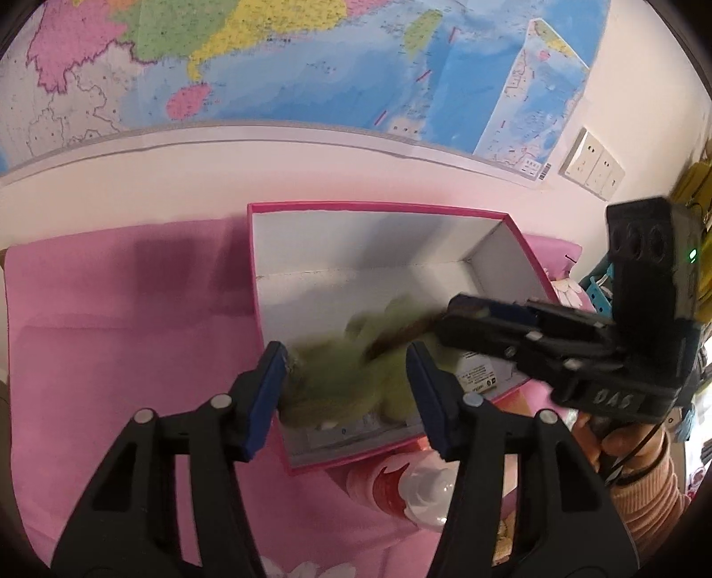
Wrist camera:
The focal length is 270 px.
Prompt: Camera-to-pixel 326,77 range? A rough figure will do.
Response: 6 inches

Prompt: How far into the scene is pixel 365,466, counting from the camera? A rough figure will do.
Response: 6 inches

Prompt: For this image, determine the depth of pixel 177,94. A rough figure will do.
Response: 6 inches

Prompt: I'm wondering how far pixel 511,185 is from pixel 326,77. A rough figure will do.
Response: 10 inches

